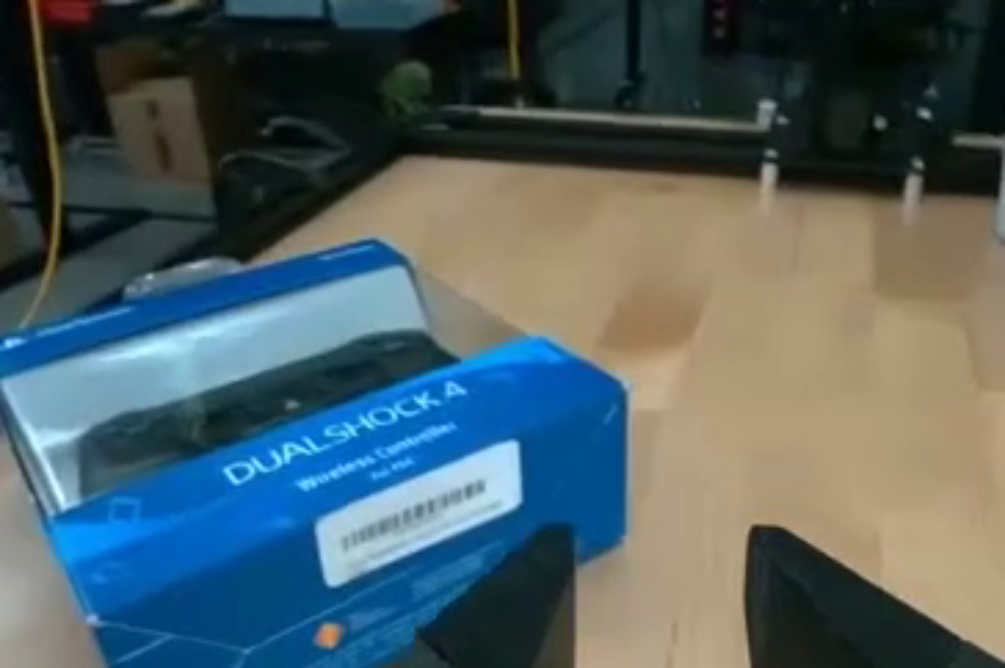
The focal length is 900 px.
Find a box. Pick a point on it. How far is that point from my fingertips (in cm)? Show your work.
Where the fingertips would meet: pixel (660, 574), depth ≈ 11.0 cm
Box: pixel (266, 545), depth ≈ 23.5 cm
Ahead = object depth − fingertip depth = 23.5 − 11.0 = 12.5 cm
Right of the fingertips ≈ -9.2 cm
Down from the fingertips ≈ 1.4 cm
Total distance = √(ahead² + right² + down²) = √(12.5² + (-9.2)² + 1.4²) = 15.6 cm
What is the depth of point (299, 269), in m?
0.388
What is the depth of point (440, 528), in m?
0.272
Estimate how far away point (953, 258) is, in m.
0.568
